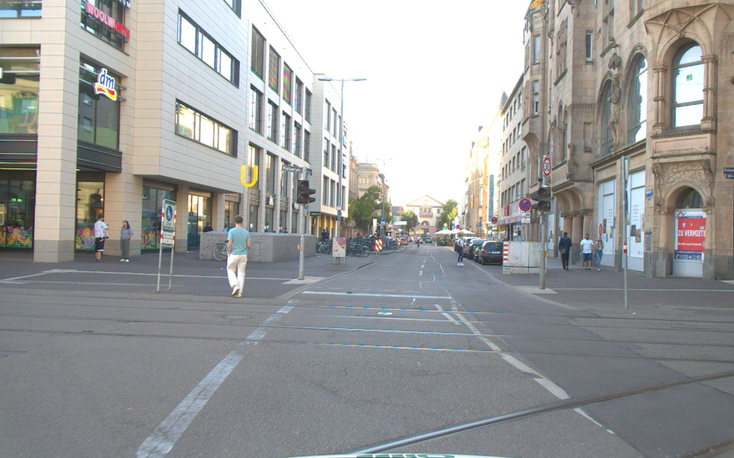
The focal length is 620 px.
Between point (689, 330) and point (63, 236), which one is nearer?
point (689, 330)

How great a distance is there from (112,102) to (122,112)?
1457mm

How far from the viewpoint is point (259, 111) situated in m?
52.1

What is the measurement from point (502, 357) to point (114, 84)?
24160 mm

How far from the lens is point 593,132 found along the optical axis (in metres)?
33.3

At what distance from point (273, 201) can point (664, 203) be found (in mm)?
37826

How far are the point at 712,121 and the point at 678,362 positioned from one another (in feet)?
51.9

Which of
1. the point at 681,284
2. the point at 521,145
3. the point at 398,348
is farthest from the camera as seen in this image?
the point at 521,145

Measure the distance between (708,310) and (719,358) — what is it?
7.42 metres

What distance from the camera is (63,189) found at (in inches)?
941

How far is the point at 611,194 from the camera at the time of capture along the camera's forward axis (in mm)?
30683

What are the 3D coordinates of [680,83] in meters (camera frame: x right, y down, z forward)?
(11.40, -5.04, 22.87)

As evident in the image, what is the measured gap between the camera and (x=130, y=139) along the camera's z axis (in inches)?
1136

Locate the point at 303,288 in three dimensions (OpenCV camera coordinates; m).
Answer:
(-1.98, 1.74, 17.70)

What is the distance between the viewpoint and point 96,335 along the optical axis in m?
9.47

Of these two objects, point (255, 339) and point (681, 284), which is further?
point (681, 284)

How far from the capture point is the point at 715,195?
2157 centimetres

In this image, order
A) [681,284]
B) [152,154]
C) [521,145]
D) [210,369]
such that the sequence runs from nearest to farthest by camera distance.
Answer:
[210,369] < [681,284] < [152,154] < [521,145]

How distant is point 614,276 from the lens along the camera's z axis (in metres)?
26.5

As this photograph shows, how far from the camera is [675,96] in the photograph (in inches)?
916

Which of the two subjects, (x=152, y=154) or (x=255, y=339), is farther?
(x=152, y=154)

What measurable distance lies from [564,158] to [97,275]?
26963 mm

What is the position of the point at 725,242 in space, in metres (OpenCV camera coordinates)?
(12.24, 0.58, 21.40)
